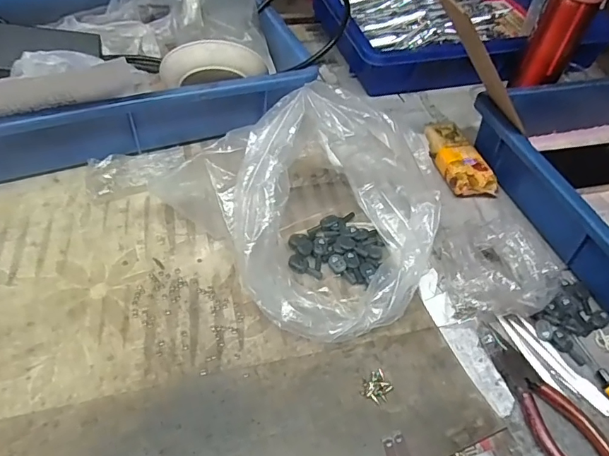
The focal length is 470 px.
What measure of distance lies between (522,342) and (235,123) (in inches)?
14.87

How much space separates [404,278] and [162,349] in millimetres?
212

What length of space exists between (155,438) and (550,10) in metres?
0.609

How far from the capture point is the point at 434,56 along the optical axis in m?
0.595

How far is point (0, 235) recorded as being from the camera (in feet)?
1.483

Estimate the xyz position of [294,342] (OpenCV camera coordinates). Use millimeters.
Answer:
(-8, 98, 400)

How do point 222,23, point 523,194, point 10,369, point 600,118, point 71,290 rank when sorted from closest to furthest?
1. point 10,369
2. point 71,290
3. point 523,194
4. point 222,23
5. point 600,118

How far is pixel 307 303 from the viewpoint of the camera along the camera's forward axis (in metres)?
0.395

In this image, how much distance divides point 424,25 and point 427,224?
332 mm

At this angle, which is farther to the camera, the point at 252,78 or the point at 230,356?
the point at 252,78

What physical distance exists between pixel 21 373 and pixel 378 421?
27.5cm

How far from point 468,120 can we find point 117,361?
51.0 centimetres

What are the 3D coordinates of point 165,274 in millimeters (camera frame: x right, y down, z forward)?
(-127, 43, 436)

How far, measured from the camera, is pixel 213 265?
17.57 inches

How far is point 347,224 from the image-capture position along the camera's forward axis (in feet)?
1.603

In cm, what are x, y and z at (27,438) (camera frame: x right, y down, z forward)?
(-19.4, 14.8, 33.6)

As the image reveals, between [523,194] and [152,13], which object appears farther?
[152,13]

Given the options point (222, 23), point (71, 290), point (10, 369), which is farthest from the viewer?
point (222, 23)

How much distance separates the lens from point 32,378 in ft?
1.200

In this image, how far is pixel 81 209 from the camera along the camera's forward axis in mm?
480

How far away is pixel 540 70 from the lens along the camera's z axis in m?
0.602

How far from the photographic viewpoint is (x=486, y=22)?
26.41 inches

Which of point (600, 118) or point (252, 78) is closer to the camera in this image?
point (252, 78)
